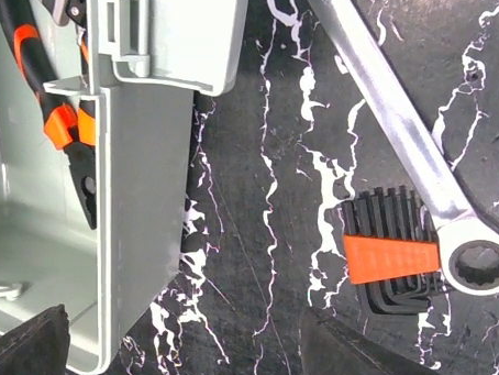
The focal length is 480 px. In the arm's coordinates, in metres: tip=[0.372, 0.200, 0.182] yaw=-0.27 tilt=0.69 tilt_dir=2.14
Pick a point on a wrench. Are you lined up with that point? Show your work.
Wrench: at (470, 243)
Going straight down, the gripper lands at: (330, 185)
Offset right in the image ≈ 0.077 m
Offset up in the image ≈ -0.017 m
Image right, in the arm's axes = (cos(yaw), sin(yaw)) = (cos(-0.27), sin(-0.27)) = (0.964, -0.267)
Image up, in the arm's axes = (-sin(yaw), cos(yaw)) = (0.267, 0.964)
Move = offset right * image right + offset up * image up = 0.077 * (0.964, -0.267) + (-0.017) * (0.267, 0.964) = (0.070, -0.037) m
Target = tip + move = (0.372, 0.200) + (0.070, -0.037) = (0.442, 0.163) m
Length of the move = sqrt(0.070^2 + (-0.037)^2) = 0.079 m
Lined up (within 0.02 m)? 0.079 >= 0.02, so no
